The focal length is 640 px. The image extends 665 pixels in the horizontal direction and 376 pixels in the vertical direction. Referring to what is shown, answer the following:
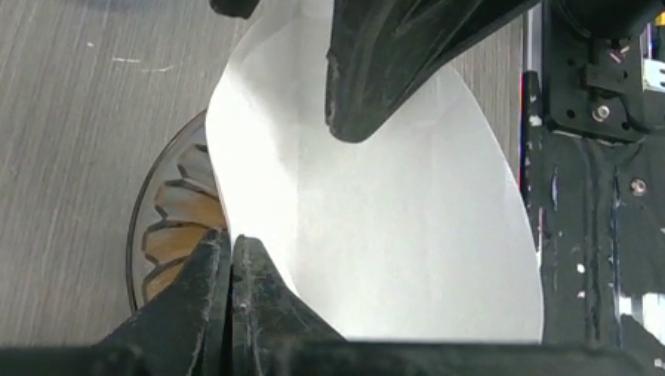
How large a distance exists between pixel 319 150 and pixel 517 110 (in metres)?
0.319

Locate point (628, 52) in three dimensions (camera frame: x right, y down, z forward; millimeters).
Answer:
(208, -97, 485)

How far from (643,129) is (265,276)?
424 mm

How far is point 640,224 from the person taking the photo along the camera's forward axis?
452mm

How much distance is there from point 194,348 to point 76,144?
321 mm

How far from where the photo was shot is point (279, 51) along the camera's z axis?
16.4 cm

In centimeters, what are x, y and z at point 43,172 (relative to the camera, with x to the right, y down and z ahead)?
(-16.9, -0.9, 35.6)

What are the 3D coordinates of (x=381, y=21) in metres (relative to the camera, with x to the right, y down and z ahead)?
(0.009, -0.032, 0.126)

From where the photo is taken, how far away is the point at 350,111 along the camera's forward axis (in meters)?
0.150

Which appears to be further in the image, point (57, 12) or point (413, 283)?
point (57, 12)

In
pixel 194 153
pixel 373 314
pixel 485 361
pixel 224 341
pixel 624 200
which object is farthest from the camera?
pixel 624 200

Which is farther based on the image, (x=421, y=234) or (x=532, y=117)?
(x=532, y=117)

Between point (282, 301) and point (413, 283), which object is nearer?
point (282, 301)

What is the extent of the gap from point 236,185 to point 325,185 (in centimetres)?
3.0

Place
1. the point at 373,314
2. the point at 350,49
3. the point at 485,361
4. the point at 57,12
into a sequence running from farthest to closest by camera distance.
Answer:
1. the point at 57,12
2. the point at 373,314
3. the point at 350,49
4. the point at 485,361

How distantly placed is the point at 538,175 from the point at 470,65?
8.7cm

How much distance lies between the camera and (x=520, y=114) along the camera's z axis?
457 mm

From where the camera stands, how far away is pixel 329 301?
15.6cm

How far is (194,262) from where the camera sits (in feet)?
0.391

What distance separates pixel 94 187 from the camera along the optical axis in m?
0.362

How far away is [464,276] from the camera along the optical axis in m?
0.160

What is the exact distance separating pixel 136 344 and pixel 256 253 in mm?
48

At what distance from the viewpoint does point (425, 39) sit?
145 millimetres
